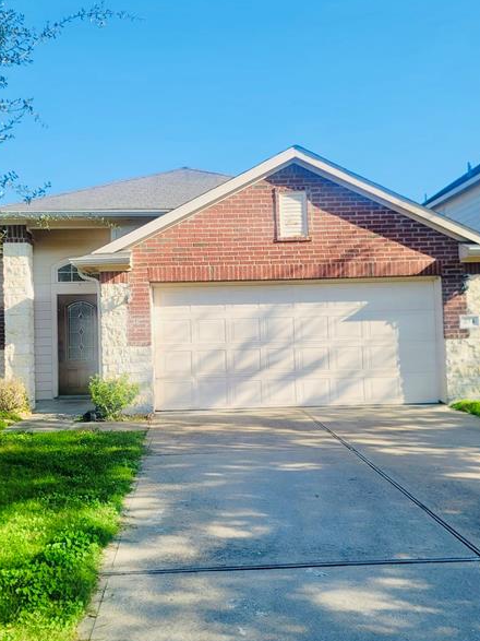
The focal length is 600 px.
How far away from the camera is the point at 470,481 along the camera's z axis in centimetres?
594

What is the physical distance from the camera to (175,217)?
10791 millimetres

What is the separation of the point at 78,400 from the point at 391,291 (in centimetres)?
699

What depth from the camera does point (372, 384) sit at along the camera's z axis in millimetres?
11178

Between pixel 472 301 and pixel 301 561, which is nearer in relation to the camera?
pixel 301 561

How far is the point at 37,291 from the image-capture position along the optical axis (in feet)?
43.3

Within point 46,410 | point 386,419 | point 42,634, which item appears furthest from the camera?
point 46,410

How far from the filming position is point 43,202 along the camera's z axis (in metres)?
13.5

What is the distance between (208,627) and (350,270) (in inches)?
335

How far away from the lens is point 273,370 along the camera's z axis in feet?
36.2

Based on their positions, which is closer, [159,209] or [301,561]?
[301,561]

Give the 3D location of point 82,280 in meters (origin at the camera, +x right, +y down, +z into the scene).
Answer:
(-3.53, -0.91, 13.39)

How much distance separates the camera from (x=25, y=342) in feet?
40.8

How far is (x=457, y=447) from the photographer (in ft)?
24.7

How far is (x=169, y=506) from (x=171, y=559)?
3.81 ft

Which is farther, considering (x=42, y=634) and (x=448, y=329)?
(x=448, y=329)

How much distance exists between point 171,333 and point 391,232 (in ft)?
14.5

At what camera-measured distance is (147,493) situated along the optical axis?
564cm

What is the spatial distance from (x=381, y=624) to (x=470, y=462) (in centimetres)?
396

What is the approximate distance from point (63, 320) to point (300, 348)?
18.2 ft

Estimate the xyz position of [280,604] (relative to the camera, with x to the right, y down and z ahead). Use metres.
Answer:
(0.23, 1.61, 3.41)

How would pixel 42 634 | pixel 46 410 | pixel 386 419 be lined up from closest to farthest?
pixel 42 634 → pixel 386 419 → pixel 46 410

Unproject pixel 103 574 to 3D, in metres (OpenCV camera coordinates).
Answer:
(-0.88, 1.63, 3.82)
